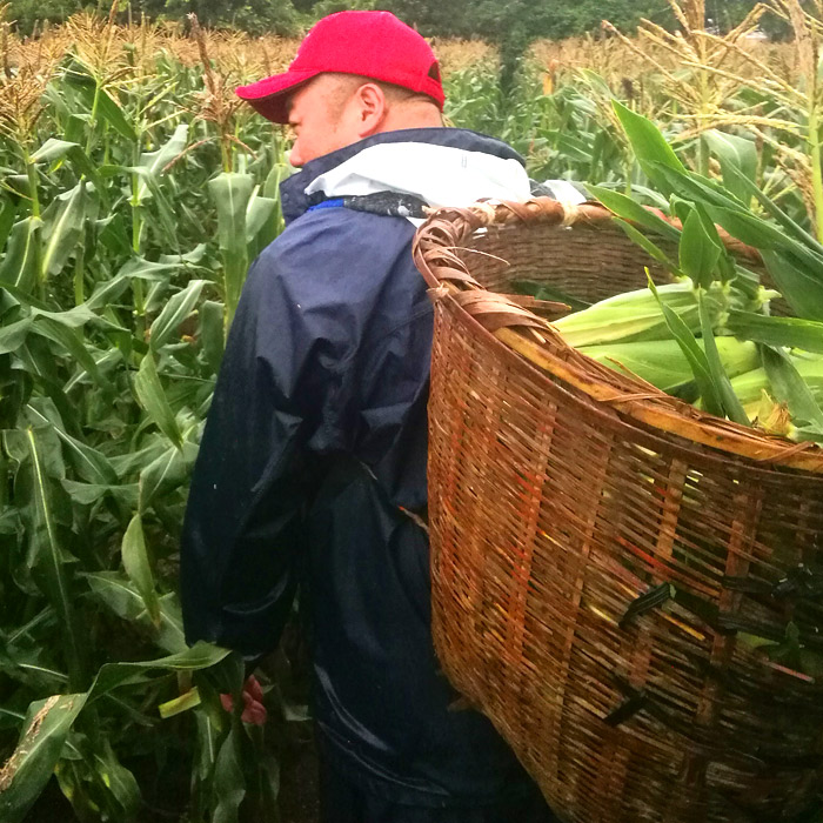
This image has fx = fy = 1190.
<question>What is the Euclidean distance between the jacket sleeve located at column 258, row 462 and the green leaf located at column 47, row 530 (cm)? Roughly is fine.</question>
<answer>50 cm.</answer>
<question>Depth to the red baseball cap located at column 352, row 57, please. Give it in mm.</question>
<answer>1600 mm.</answer>
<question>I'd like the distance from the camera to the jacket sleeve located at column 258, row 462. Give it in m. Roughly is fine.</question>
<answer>1.43 m.</answer>
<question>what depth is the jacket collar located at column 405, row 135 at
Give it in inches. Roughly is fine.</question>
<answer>59 in.</answer>
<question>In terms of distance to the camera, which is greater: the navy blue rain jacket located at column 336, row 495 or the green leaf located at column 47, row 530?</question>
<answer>The green leaf.</answer>
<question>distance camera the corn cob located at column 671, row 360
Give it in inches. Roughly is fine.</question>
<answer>45 in.</answer>
